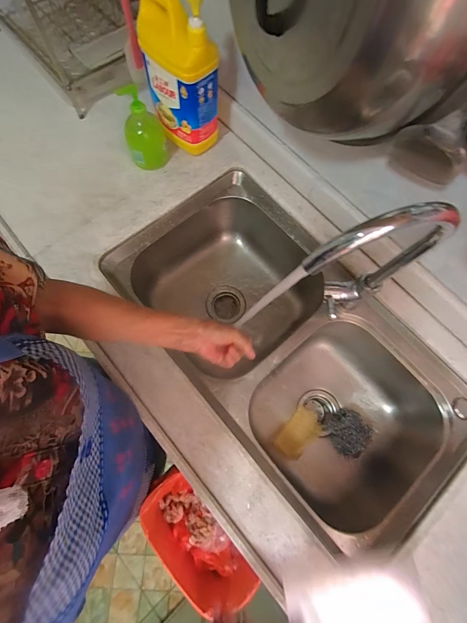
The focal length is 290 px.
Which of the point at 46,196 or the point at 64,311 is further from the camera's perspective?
the point at 46,196

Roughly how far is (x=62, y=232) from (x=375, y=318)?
696 millimetres

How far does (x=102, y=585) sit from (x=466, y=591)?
47.12 inches

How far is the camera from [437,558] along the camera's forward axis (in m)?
0.480

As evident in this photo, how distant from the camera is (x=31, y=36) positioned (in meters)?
0.733

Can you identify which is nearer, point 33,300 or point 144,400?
point 33,300

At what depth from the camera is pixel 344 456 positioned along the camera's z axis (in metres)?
0.696

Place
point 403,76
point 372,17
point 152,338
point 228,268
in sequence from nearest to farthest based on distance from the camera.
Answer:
point 372,17, point 403,76, point 152,338, point 228,268

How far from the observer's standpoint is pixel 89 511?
0.243 m

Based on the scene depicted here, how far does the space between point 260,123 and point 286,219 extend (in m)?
0.223

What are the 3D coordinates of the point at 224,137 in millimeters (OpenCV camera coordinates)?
(-23, -426, 709)

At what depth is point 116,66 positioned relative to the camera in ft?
2.252

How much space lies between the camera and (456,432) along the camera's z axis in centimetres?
58.4

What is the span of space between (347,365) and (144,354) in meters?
0.507

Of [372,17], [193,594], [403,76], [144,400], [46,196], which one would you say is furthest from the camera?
[46,196]

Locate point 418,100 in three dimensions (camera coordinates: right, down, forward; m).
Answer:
(0.216, -0.248, 0.344)

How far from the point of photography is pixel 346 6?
0.907 ft

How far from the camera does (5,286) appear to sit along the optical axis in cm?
24.9

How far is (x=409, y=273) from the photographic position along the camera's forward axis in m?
0.584

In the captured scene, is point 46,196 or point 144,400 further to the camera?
point 46,196

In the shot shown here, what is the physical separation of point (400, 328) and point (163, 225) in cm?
56.0

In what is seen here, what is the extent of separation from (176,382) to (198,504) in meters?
0.320

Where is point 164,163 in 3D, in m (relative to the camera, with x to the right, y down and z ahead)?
(-0.160, -0.340, 0.661)
